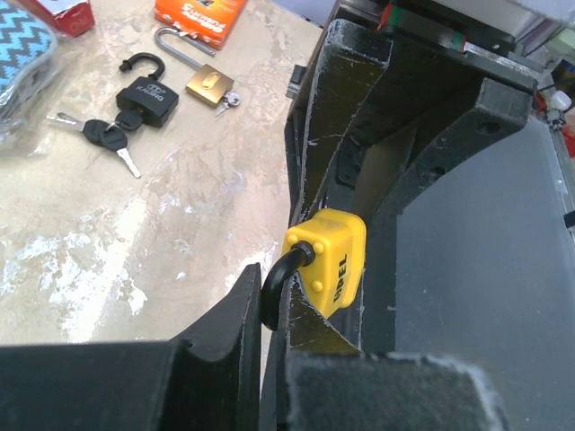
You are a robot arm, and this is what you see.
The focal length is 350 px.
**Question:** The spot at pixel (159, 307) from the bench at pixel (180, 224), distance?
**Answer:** 9.2 cm

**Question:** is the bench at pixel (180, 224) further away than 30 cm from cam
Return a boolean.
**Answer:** true

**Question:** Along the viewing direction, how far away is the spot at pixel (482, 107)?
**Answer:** 11.9 cm

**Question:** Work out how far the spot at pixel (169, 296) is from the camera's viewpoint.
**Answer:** 34.7 cm

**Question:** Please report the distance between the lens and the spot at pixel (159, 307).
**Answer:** 34.0 cm

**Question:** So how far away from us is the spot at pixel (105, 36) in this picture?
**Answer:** 44.8 cm

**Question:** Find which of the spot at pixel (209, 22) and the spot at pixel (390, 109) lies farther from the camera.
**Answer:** the spot at pixel (209, 22)

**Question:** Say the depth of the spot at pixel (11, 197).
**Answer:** 32.9 cm

